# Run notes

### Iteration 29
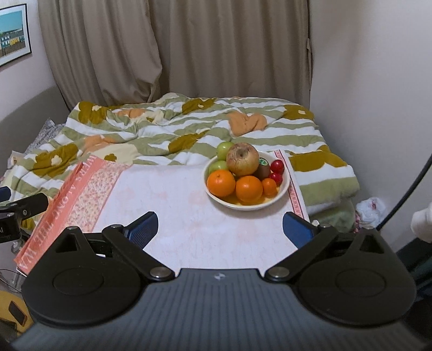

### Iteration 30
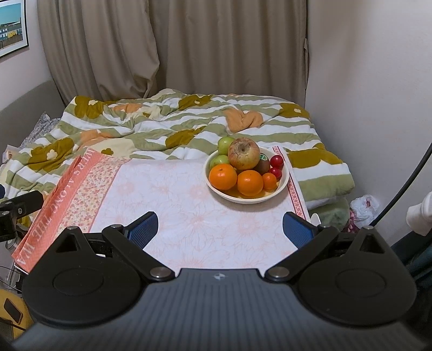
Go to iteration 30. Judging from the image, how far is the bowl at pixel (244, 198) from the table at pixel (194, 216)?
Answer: 0.112 m
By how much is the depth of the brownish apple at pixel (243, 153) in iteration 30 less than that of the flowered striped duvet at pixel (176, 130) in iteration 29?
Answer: 0.666 m
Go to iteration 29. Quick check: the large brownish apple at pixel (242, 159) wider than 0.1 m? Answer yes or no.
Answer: no
